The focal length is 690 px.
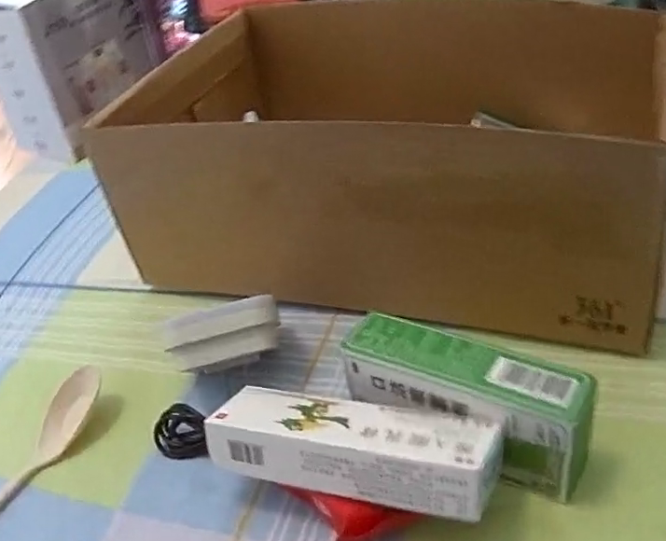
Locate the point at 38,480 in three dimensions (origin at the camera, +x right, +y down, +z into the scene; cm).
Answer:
(-16.8, 11.3, 35.7)

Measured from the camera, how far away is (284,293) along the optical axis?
43.4cm

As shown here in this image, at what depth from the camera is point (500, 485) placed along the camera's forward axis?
0.998 feet

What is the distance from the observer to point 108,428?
1.252ft

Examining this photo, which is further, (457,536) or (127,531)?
(127,531)

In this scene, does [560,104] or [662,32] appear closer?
[662,32]

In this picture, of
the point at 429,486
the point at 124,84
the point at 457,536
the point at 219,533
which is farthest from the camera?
the point at 124,84

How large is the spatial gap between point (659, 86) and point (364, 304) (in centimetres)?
21.9

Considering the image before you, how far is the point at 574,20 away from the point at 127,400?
0.389 metres

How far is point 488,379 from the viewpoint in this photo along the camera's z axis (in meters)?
0.287

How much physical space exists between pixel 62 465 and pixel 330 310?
0.185m

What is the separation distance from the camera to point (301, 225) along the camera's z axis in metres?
0.389

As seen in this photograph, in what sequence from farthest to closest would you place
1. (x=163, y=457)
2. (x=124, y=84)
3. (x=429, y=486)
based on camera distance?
(x=124, y=84) > (x=163, y=457) > (x=429, y=486)

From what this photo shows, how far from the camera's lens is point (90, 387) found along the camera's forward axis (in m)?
0.384

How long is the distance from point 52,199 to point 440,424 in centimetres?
49.2

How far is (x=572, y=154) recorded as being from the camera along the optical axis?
0.973 ft

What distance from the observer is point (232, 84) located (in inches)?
21.72

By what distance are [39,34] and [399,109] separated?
1.144ft

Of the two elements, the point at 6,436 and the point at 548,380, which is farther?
the point at 6,436

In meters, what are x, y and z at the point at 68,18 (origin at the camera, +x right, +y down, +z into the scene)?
(-0.255, -0.258, 0.623)

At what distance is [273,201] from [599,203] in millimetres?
173

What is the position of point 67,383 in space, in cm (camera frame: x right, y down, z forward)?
(-15.7, 6.2, 38.9)

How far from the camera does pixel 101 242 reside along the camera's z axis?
55.2 centimetres
